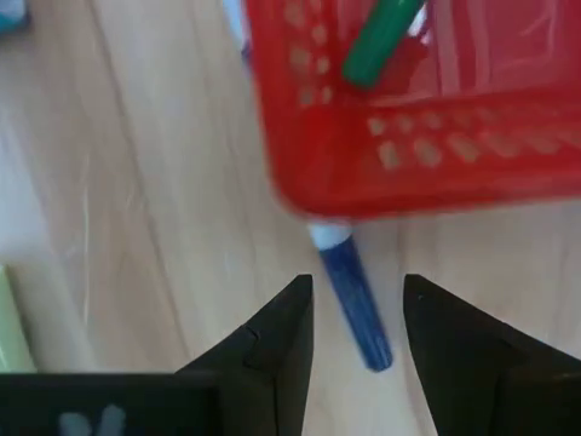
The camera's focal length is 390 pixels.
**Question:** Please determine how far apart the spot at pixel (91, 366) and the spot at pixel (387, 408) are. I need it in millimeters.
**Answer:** 108 millimeters

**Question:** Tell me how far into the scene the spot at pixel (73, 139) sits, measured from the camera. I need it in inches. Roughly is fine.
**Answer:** 5 inches

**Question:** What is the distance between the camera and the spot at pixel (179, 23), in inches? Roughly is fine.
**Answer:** 4 inches

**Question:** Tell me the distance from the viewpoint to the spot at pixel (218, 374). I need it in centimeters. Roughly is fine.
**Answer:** 4 centimeters

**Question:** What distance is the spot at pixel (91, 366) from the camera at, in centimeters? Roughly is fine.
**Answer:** 15 centimeters

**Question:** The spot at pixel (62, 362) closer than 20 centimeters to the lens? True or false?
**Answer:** True

